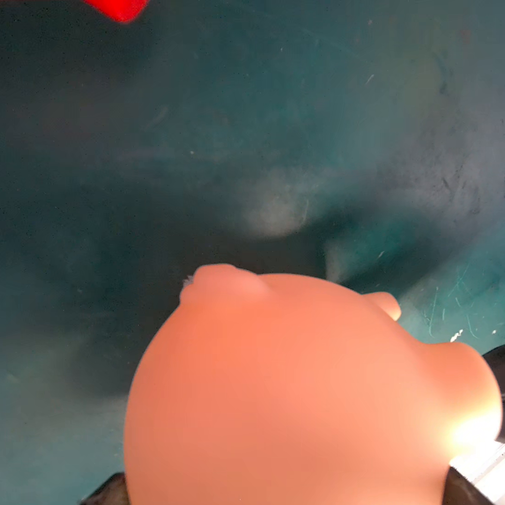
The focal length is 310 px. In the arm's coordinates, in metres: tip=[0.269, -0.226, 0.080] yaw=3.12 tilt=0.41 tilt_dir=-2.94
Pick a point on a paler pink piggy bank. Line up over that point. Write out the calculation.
Paler pink piggy bank: at (300, 419)
Going straight down, the gripper lands at: (229, 347)
Gap right in the picture ≈ -0.001 m
Gap up in the picture ≈ 0.027 m, after correcting for the viewing angle (in raw pixels, the point is below the landing spot)
Picture right, in the arm's axes = (cos(yaw), sin(yaw)) = (cos(3.12), sin(3.12)) = (-1.000, 0.022)
Picture up, in the arm's axes = (-sin(yaw), cos(yaw)) = (-0.022, -1.000)
Move = gap right × picture right + gap up × picture up = -0.001 × (-1.000, 0.022) + 0.027 × (-0.022, -1.000) = (0.000, -0.027) m
Goal = tip + move = (0.269, -0.226) + (0.000, -0.027) = (0.269, -0.253) m
Length of the move = √(0.000² + (-0.027)²) = 0.027 m
Lined up before moving (within 0.02 m)? 0.027 ≥ 0.02, so no
